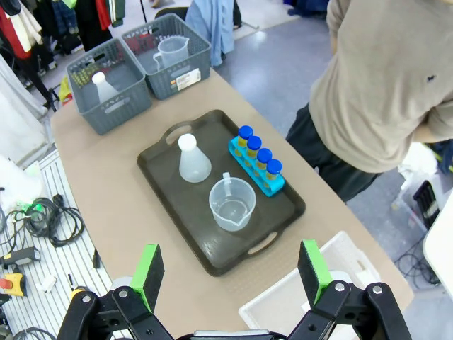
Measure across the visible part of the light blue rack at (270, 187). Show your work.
Physical size ~ 18.0 cm
Opposite edges: (229, 141), (279, 190)
Size in pixels = sqrt((279 - 229)**2 + (190 - 141)**2) = 70 px
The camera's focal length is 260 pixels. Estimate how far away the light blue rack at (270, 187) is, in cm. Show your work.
Distance = focal length * physical size / size in pixels = 260 * 18.0 / 70 = 66.9 cm
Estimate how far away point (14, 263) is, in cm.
65.2
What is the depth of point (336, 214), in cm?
62.0
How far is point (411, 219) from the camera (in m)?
1.462
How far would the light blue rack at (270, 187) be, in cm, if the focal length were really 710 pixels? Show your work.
Distance = focal length * physical size / size in pixels = 710 * 18.0 / 70 = 182.6 cm
